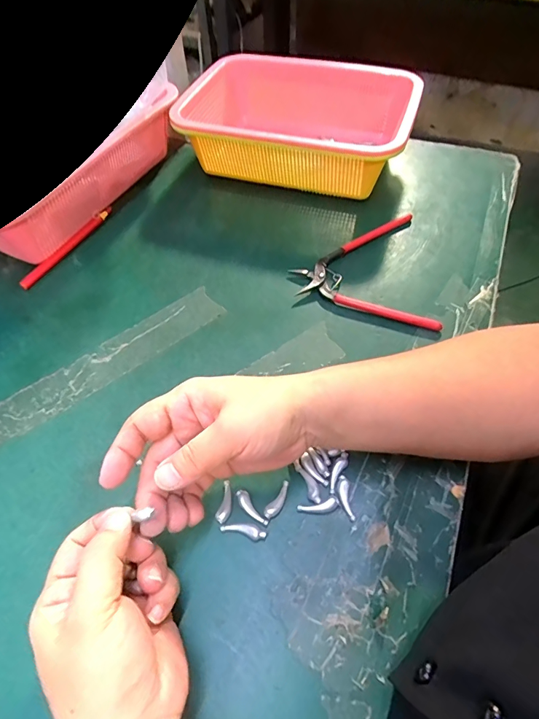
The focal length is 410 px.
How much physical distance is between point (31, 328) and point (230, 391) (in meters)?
0.265

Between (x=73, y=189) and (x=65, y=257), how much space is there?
71 millimetres

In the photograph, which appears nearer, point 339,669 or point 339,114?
point 339,669

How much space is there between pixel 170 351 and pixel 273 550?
0.621 ft

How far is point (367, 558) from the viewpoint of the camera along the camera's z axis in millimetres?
269

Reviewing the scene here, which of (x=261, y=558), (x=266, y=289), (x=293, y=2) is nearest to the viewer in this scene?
(x=261, y=558)

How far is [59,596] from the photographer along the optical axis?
21.3 cm

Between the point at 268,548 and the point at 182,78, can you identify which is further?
the point at 182,78

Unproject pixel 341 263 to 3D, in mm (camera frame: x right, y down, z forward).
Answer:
(74, -98, 421)

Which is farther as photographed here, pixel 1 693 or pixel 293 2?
pixel 293 2

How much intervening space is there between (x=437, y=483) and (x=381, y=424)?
0.250 ft

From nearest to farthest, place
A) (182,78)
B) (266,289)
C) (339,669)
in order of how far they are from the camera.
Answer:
(339,669) → (266,289) → (182,78)

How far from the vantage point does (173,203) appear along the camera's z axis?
0.496 metres

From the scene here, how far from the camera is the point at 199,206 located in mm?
490

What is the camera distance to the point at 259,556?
0.273 meters

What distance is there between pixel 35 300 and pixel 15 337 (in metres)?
0.047

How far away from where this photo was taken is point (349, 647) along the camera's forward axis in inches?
9.55

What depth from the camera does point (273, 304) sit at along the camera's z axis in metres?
0.400

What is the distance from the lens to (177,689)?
203mm

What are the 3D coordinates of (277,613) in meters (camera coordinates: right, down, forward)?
(0.005, 0.157, 0.254)

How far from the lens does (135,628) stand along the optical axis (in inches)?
7.78

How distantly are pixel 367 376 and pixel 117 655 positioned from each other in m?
0.199

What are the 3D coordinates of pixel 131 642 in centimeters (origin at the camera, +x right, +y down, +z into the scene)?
(-6.4, 13.1, 19.0)
